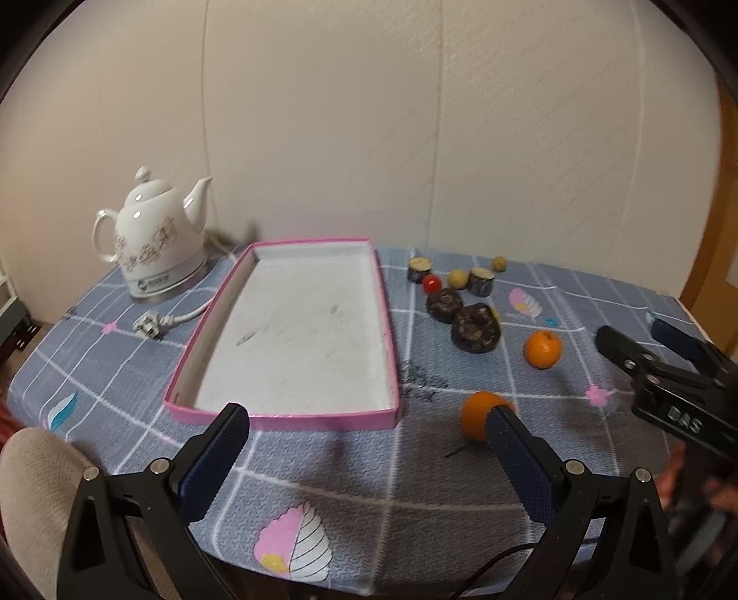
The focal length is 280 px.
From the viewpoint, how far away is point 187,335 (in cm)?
28.4

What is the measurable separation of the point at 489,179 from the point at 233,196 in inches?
17.33

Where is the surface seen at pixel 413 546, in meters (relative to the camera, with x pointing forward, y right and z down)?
(0.135, 0.029, 0.141)

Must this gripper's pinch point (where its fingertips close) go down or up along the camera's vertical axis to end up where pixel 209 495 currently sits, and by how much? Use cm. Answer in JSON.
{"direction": "down", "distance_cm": 1.9}

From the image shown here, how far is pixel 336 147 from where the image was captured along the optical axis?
0.378 metres

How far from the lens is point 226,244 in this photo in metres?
0.498

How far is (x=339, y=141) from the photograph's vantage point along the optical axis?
1.217 feet

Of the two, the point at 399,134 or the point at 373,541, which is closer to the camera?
the point at 373,541

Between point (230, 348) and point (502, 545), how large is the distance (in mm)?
297

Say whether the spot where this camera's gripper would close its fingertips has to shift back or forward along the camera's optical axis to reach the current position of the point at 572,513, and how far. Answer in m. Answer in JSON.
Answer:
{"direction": "back", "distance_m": 0.087}

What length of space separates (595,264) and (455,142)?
36.8cm

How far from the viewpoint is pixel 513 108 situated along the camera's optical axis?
29.7 centimetres

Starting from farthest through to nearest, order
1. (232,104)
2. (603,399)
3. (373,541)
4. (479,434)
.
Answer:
(232,104)
(603,399)
(479,434)
(373,541)

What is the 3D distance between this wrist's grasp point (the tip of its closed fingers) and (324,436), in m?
0.093

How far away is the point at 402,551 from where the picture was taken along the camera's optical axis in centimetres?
13.2

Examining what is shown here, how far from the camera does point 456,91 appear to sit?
0.300m

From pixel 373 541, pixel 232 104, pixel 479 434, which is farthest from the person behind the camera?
pixel 232 104

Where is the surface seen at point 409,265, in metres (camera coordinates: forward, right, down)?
(0.369, 0.056, -0.075)

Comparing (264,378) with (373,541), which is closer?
(373,541)

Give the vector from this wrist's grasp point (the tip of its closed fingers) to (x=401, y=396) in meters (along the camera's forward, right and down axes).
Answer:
(0.100, 0.029, 0.028)

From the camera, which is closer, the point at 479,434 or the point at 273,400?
the point at 479,434

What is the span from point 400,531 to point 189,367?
0.224m

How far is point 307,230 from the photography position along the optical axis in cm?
47.0

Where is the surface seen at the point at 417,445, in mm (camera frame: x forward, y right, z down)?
(195, 37, 93)

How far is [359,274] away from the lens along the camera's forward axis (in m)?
0.388

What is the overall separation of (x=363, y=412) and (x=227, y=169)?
465 millimetres

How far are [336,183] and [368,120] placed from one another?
4.59 inches
